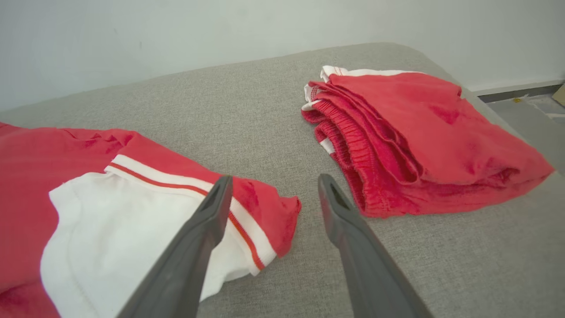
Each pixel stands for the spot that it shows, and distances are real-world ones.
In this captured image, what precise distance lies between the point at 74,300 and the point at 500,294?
25.7 cm

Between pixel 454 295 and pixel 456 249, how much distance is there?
30 mm

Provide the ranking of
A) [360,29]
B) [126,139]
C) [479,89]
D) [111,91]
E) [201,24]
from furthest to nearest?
[479,89] → [360,29] → [201,24] → [111,91] → [126,139]

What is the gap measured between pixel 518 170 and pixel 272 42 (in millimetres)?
470

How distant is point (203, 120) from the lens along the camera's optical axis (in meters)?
0.234

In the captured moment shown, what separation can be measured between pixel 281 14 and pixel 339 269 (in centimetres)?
48.5

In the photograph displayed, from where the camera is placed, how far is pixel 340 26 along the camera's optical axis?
0.461 meters

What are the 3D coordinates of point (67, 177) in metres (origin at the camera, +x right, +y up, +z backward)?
(-0.167, -0.003, -0.160)

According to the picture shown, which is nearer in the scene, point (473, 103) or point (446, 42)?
point (473, 103)

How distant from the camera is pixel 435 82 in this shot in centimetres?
20.2

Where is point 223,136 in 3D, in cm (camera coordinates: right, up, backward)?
(-6.0, 3.8, -21.5)

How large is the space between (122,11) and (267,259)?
20.81 inches

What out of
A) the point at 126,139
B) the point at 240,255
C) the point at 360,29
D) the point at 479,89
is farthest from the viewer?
the point at 479,89

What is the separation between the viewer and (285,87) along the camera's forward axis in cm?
26.3

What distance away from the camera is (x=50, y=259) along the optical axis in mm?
121

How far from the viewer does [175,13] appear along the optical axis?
15.80 inches

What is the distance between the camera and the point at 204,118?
23.6cm

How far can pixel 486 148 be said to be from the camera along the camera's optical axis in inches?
5.77

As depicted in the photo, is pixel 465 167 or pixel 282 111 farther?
pixel 282 111

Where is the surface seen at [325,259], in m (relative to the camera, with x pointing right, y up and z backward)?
(0.029, -0.058, -0.144)

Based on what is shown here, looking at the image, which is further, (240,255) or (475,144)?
(475,144)

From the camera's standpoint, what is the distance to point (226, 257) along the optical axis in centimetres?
12.5

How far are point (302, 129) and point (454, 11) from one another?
0.556 meters
